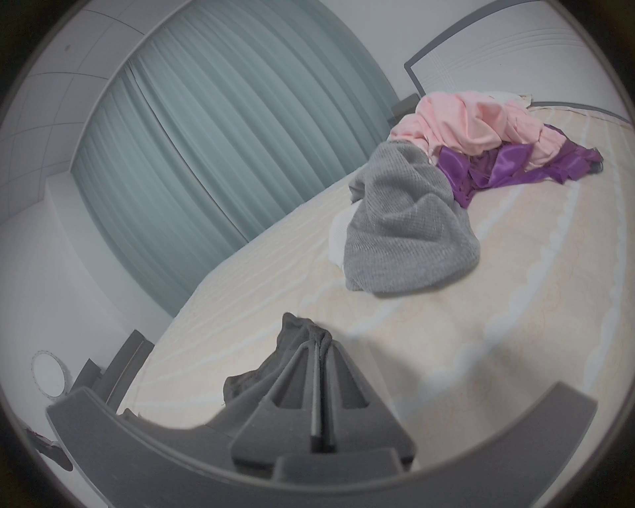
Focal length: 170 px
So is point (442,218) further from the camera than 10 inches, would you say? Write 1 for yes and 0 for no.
0
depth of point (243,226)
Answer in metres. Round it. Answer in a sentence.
In camera coordinates, point (243,226) has a depth of 1.36 metres.
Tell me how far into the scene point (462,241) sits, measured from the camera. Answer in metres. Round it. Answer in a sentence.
The estimated depth of point (462,241) from the camera is 0.11 metres.
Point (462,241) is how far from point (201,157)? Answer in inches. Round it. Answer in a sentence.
The segment joining point (201,157) and point (462,241) has a length of 63 inches.
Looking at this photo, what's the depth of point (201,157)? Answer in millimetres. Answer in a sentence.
Looking through the camera, point (201,157) is about 1081 millimetres away.
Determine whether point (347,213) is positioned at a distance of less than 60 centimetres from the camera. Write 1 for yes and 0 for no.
1
